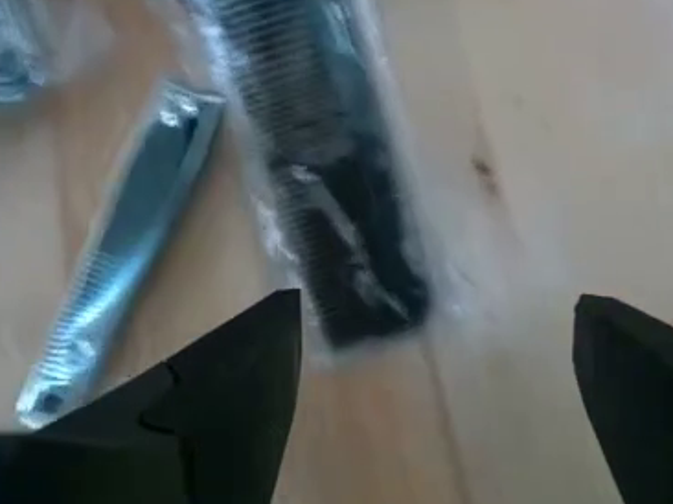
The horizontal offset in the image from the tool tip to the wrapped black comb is 27 millimeters to the left.
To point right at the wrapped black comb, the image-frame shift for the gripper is up.
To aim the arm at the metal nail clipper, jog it 68 millimeters to the left and 0 millimeters up.
